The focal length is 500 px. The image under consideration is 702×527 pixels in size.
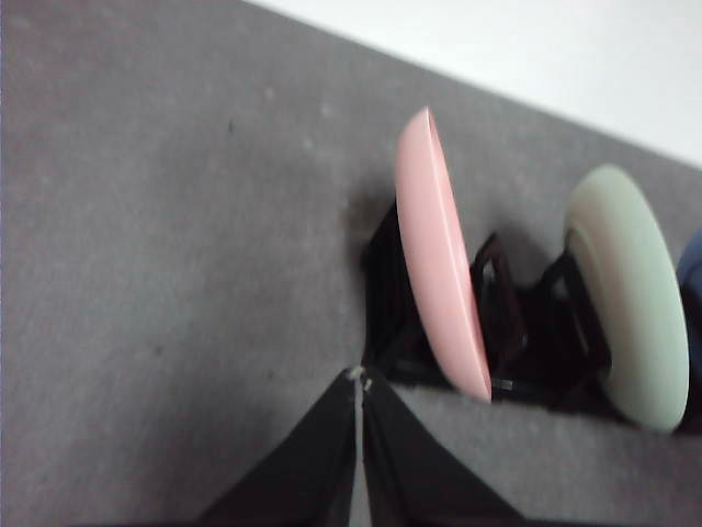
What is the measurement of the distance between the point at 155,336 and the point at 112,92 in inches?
10.01

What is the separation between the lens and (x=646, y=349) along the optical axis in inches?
12.47

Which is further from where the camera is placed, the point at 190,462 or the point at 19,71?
the point at 19,71

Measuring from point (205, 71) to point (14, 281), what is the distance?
0.300 meters

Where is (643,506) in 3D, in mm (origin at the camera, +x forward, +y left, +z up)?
(377, -214, -183)

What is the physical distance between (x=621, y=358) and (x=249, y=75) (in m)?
0.452

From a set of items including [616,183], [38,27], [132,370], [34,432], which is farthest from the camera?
[38,27]

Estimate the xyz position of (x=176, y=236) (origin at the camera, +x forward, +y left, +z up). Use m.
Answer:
(0.379, 0.139, 0.021)

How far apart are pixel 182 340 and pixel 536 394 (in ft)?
0.875

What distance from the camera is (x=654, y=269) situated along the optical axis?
0.307 m

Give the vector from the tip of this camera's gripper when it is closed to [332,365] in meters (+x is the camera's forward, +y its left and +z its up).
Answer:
(0.236, 0.020, -0.043)

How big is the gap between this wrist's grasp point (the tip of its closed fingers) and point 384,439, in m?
0.036

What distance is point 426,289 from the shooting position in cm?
26.2

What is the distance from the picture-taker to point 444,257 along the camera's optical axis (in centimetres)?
25.3

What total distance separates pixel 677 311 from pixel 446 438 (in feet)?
0.555

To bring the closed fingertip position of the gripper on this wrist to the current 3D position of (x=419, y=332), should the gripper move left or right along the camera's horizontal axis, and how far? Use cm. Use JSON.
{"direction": "right", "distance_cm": 3.7}

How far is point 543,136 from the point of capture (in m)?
0.714

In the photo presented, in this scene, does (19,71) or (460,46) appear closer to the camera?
(19,71)

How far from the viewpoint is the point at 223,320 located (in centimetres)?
35.0

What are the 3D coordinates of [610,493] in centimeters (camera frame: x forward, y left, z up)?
(37.4, -18.8, -17.2)

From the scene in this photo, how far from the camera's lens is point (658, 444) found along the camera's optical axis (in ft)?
1.383

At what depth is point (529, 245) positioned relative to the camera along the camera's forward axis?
53.7cm

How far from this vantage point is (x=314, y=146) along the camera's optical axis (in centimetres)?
51.0

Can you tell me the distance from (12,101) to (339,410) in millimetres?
443

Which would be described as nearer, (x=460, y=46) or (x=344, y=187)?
(x=344, y=187)

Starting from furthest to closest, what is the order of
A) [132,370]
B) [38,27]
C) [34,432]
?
[38,27], [132,370], [34,432]

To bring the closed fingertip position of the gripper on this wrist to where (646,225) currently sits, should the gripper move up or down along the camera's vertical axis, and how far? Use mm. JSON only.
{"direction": "up", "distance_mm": 54}
